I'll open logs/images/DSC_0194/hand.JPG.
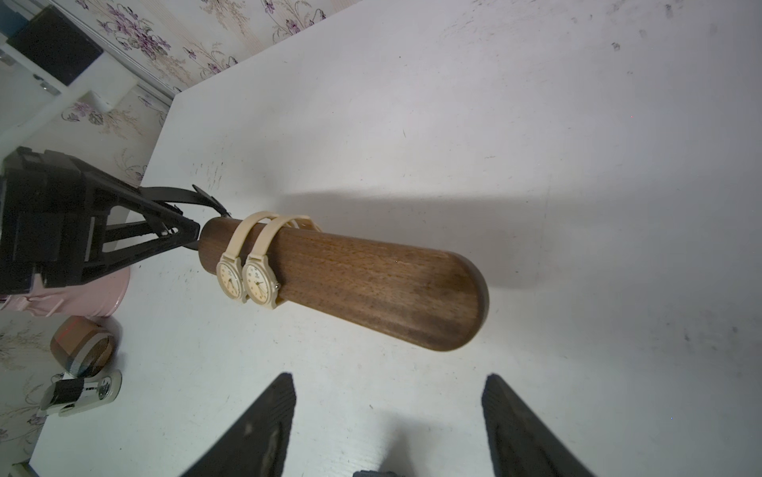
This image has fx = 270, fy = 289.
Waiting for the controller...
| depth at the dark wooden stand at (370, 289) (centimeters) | 15.8 |
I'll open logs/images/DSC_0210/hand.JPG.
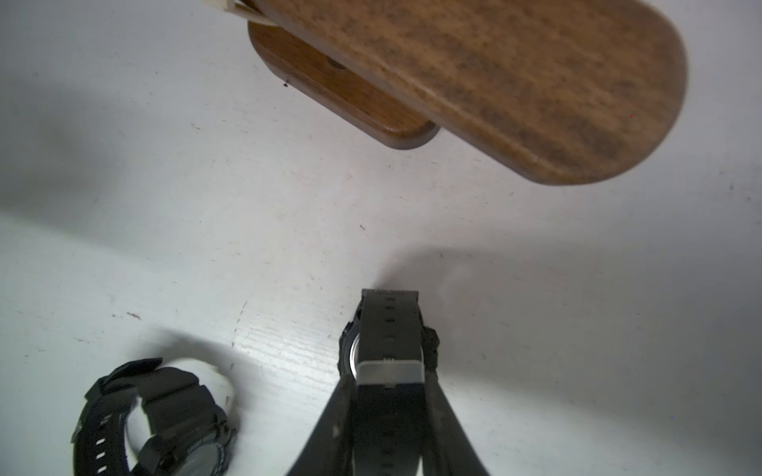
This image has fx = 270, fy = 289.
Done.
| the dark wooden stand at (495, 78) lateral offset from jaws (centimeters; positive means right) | 3.4 |
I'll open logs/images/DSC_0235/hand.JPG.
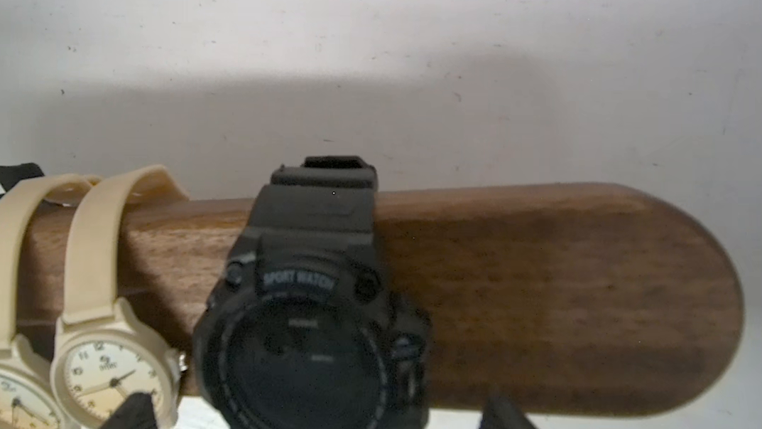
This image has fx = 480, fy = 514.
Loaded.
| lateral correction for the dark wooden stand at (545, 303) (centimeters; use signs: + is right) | 5.3 |
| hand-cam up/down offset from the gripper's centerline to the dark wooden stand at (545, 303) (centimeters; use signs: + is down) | -0.9 |
